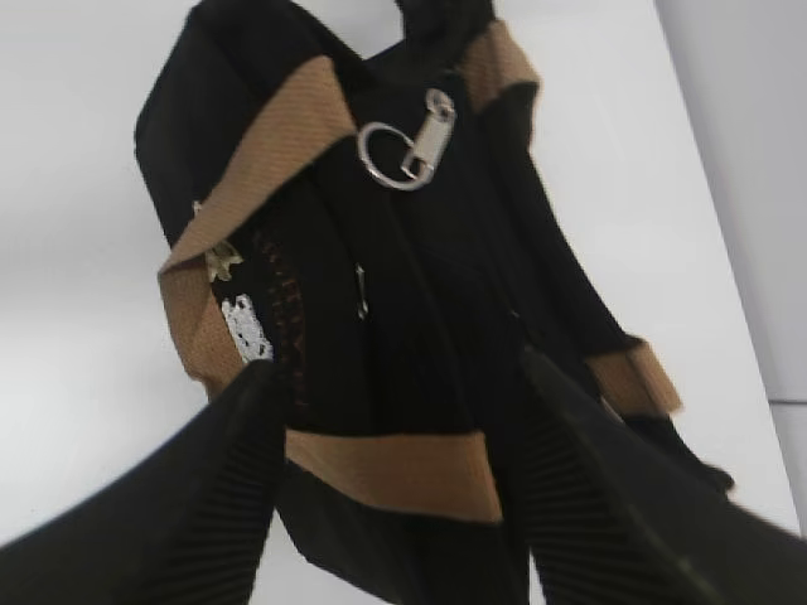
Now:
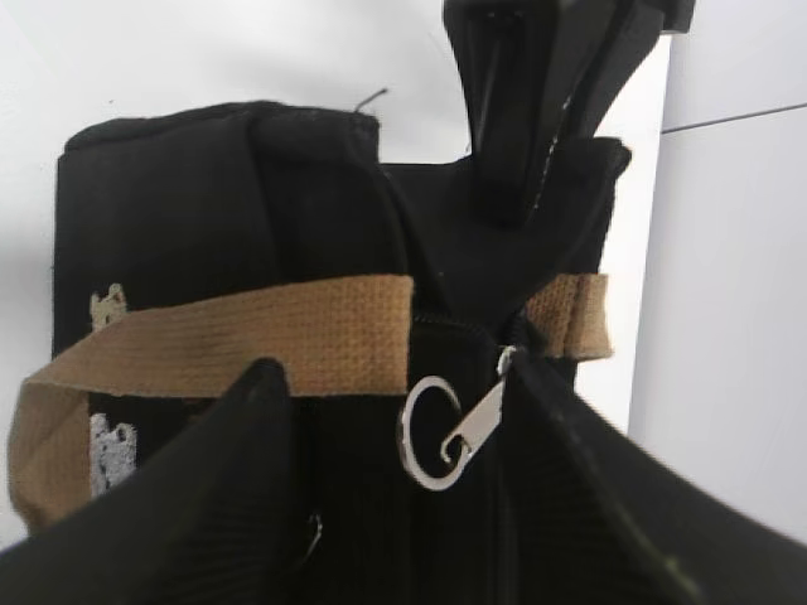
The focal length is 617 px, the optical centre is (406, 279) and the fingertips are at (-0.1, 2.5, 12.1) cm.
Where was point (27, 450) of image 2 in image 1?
[189, 342]
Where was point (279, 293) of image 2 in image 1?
[261, 116]
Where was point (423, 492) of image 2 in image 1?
[395, 191]
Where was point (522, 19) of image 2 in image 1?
out of view
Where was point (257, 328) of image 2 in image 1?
[260, 146]
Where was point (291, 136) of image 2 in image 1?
[220, 3]
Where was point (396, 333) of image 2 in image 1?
[331, 94]
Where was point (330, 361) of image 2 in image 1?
[303, 135]
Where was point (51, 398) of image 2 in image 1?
[184, 290]
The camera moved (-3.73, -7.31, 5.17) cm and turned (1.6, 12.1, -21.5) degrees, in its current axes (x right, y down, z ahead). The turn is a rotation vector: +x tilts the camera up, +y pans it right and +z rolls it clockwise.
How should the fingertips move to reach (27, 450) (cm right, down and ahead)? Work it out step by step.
In image 1: (189, 342)
Lens distortion: small
Without the rotation = (189, 342) rotated by (-1.6, -12.1, 21.5) degrees = (18, 248)
Disparity in y = 248 - 450 = -202 px
Pixels from centre = 248 - 279 = -31 px
Depth = (focal length · move down - pixels from centre · move ahead) / disparity = (617 · (-7.31) - (-31) · 5.17) / (-202) = (-4510.27 - (-160.27)) / (-202) = -4350 / (-202) = 21.5 cm
Right of the camera = (x - centre x) · depth / focal length = (27 - 406) · 21.5 / 617 = -13.2 cm
Down from the camera = (y - centre y) · depth / focal length = (450 - 279) · 21.5 / 617 = 6.0 cm
From the fingertips = (right, down, depth) - fingertips = (-13.2, 6.0, 21.5) - (-0.1, 2.5, 12.1) = (-13.1, 3.5, 9.4) cm
Would closing now pinch that exact spot? no
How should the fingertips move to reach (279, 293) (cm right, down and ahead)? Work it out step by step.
In image 1: (261, 116)
Lens distortion: small
Without the rotation = (261, 116) rotated by (-1.6, -12.1, 21.5) degrees = (193, 55)
Disparity in y = 55 - 293 = -238 px
Pixels from centre = 55 - 279 = -224 px
Depth = (focal length · move down - pixels from centre · move ahead) / disparity = (617 · (-7.31) - (-224) · 5.17) / (-238) = (-4510.27 - (-1158.08)) / (-238) = -3352.19 / (-238) = 14.1 cm
Right of the camera = (x - centre x) · depth / focal length = (279 - 406) · 14.1 / 617 = -2.9 cm
Down from the camera = (y - centre y) · depth / focal length = (293 - 279) · 14.1 / 617 = 0.3 cm
From the fingertips = (right, down, depth) - fingertips = (-2.9, 0.3, 14.1) - (-0.1, 2.5, 12.1) = (-2.8, -2.2, 2.0) cm
Would closing now pinch that exact spot? no
